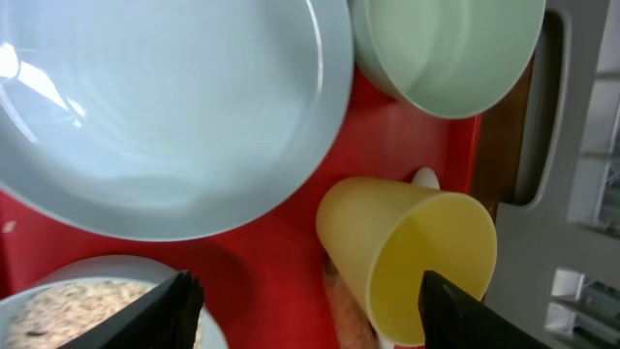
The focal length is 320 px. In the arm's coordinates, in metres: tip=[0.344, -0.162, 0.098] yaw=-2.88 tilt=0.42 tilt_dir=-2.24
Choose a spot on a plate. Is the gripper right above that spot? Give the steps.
Plate: at (175, 98)
Where the gripper would land: (253, 203)
Gap right in the image ≈ -0.037 m
Gap up in the image ≈ 0.058 m
Image right, in the arm's axes = (cos(yaw), sin(yaw)) = (cos(-2.88), sin(-2.88)) = (-0.966, -0.259)
Image up, in the arm's axes = (-sin(yaw), cos(yaw)) = (0.259, -0.966)
Move = gap right × image right + gap up × image up = -0.037 × (-0.966, -0.259) + 0.058 × (0.259, -0.966) = (0.051, -0.046) m
Target = tip + move = (0.344, -0.162) + (0.051, -0.046) = (0.395, -0.208) m
Length of the move = √(0.051² + (-0.046)²) = 0.069 m
Lined up (within 0.02 m)? 0.069 ≥ 0.02, so no
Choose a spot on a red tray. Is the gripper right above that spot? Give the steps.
Red tray: at (257, 263)
Where the gripper would land: (253, 203)
Gap right in the image ≈ 0.005 m
Gap up in the image ≈ -0.048 m
Image right, in the arm's axes = (cos(yaw), sin(yaw)) = (cos(-2.88), sin(-2.88)) = (-0.966, -0.259)
Image up, in the arm's axes = (-sin(yaw), cos(yaw)) = (0.259, -0.966)
Move = gap right × image right + gap up × image up = 0.005 × (-0.966, -0.259) + (-0.048) × (0.259, -0.966) = (-0.017, 0.045) m
Target = tip + move = (0.344, -0.162) + (-0.017, 0.045) = (0.327, -0.117) m
Length of the move = √((-0.017)² + 0.045²) = 0.048 m
Lined up (within 0.02 m)? 0.048 ≥ 0.02, so no
